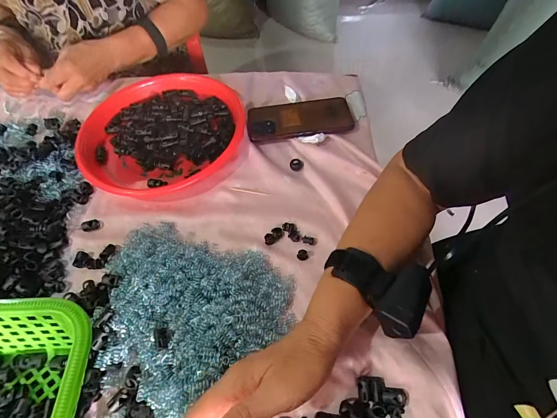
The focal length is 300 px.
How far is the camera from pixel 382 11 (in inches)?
70.46

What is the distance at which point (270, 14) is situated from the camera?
1715 mm

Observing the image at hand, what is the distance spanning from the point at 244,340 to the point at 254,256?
0.318 ft

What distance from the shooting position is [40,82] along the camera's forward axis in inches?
20.85

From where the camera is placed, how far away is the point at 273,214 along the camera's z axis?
0.398 m

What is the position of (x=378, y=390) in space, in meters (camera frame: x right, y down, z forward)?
(0.093, 0.168, 0.277)

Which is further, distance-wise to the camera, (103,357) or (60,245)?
(60,245)

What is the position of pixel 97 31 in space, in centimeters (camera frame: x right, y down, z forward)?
(-35.8, -35.1, 59.0)

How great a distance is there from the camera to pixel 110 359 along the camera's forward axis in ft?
0.997

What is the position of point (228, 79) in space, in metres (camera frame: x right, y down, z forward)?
(-0.092, -0.238, 0.547)

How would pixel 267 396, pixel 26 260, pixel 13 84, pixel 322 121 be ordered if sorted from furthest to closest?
pixel 13 84, pixel 322 121, pixel 26 260, pixel 267 396

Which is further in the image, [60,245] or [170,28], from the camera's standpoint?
[170,28]

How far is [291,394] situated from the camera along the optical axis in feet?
0.715

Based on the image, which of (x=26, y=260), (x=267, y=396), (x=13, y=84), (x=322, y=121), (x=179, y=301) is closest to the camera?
(x=267, y=396)

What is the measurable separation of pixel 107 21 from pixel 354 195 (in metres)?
0.579

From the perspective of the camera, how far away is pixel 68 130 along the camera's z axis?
0.495m

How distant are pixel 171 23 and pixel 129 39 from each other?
0.515 feet

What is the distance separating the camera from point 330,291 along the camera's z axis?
28.2 cm

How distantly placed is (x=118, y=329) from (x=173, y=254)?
9.4 cm

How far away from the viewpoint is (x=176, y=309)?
1.038ft

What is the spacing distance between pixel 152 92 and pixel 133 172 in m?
0.172

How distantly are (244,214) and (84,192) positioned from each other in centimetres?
24.0

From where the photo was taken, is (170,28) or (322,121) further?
(170,28)
